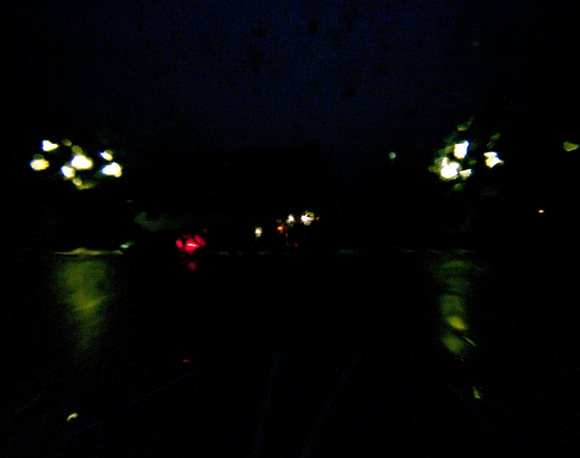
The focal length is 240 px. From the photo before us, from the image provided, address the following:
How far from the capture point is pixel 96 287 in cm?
662

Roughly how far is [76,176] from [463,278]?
28.4 m

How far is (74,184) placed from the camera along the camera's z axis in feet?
72.5

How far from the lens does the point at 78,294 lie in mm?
5911

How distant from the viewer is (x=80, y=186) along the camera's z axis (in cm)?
2297

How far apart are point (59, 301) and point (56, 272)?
4951 millimetres

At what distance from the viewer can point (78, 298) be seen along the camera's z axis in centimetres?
558

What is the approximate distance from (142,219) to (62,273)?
12.0 m

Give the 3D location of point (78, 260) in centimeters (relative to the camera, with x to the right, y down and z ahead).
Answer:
(-1113, 168, 1215)

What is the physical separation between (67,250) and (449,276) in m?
25.2

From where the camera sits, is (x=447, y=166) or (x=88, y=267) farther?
(x=447, y=166)

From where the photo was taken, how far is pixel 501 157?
63.9 ft

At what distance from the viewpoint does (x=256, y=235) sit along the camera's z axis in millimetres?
19639

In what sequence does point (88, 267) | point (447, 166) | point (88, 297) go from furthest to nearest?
point (447, 166) → point (88, 267) → point (88, 297)

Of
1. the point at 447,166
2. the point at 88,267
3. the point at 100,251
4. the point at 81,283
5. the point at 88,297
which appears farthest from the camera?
the point at 447,166

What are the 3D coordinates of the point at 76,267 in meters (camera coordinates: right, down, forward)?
(-9.23, 1.64, 9.98)

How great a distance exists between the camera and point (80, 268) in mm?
9499

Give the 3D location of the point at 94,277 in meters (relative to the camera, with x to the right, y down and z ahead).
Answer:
(-6.69, 1.65, 7.91)

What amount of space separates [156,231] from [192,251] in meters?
9.06

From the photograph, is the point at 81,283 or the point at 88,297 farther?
the point at 81,283

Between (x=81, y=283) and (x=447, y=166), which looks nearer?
(x=81, y=283)

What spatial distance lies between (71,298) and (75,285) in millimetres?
1514

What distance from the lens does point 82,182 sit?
73.6 feet
